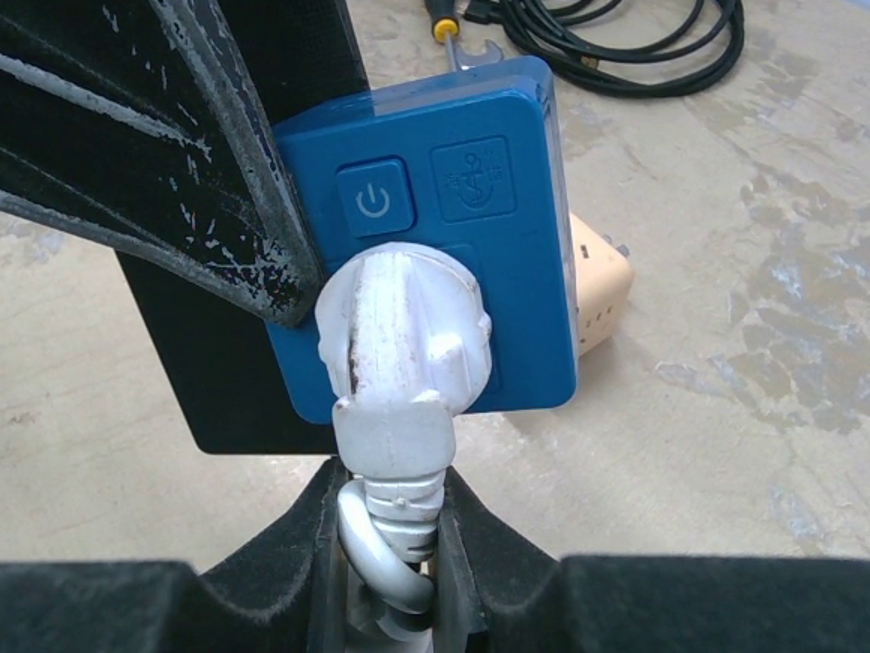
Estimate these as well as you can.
1. From the camera's angle, does the plug near 605,272 head right if it's pushed at the power button near 371,183?
no
2. Moving the plug near 605,272 which way, right or left, would make it less off-centre in the picture?
left
